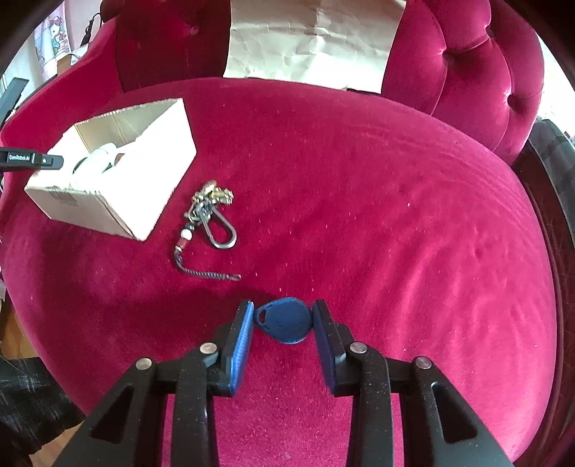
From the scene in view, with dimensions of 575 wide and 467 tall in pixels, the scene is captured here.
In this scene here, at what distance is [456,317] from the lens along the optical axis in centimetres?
14.5

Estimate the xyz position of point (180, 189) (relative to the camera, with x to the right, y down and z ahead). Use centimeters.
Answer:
(-10.0, -5.9, 19.0)

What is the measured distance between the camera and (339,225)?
0.578ft

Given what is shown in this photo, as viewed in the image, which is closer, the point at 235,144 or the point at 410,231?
the point at 410,231

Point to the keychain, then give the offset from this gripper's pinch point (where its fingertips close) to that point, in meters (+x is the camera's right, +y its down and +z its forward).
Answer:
(212, 219), offset (-0.061, -0.063, 0.046)

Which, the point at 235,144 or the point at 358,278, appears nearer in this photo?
the point at 358,278

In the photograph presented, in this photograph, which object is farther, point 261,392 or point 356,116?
point 356,116

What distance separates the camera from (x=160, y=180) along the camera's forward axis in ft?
0.534

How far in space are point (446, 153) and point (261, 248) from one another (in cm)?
29.5

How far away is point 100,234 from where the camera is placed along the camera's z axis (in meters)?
0.163

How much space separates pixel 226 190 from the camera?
0.180 metres

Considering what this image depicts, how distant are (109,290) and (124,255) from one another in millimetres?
34

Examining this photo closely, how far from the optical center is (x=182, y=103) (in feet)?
0.505

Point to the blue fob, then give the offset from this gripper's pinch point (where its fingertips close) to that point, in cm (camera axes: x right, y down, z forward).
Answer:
[286, 320], offset (-0.1, 0.0, -1.7)

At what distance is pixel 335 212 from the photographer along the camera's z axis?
181 mm

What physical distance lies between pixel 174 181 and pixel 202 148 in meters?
0.059

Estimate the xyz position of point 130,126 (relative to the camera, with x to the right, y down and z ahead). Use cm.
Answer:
(-17.5, -14.2, 17.6)

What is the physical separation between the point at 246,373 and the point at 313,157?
20.0 centimetres

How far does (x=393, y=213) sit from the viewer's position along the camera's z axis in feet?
0.602
